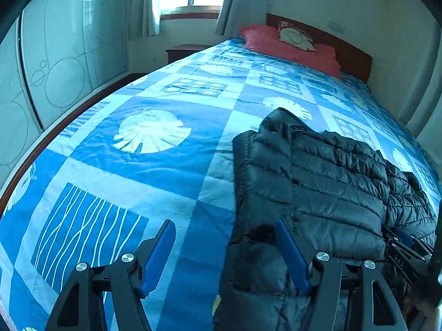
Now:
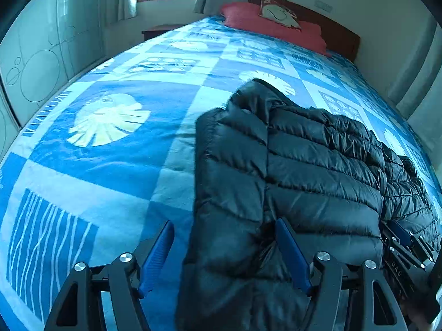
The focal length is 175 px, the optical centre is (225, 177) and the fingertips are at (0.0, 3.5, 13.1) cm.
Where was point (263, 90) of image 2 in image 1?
[286, 118]
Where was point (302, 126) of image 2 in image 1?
[316, 147]
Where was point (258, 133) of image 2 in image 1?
[284, 150]
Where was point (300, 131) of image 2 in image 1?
[314, 150]
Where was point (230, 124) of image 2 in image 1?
[263, 142]
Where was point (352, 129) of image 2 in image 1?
[357, 149]
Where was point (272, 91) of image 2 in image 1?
[293, 118]
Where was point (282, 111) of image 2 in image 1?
[300, 134]
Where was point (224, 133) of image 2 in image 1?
[259, 149]
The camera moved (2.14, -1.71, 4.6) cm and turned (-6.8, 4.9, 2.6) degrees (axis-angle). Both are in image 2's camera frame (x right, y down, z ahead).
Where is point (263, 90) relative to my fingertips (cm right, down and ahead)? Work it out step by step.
Match in image 1: (286, 118)
Lens distortion: too large to triangulate
Estimated depth ≈ 16.8 cm
Right of the camera ≈ 4.0 cm
Down from the camera ≈ -9.3 cm
Offset = (right, down, depth) − fingertips = (4.0, -9.3, 16.8) − (0.0, 3.5, 13.1) = (4.0, -12.8, 3.7) cm
Would the fingertips close on that exact spot? no
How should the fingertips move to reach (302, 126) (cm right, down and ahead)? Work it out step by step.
Match in image 1: (316, 147)
Lens distortion: too large to triangulate
Estimated depth ≈ 16.4 cm
Right of the camera ≈ 8.0 cm
Down from the camera ≈ -5.3 cm
Offset = (right, down, depth) − fingertips = (8.0, -5.3, 16.4) − (0.0, 3.5, 13.1) = (8.0, -8.8, 3.3) cm
Would the fingertips close on that exact spot? no
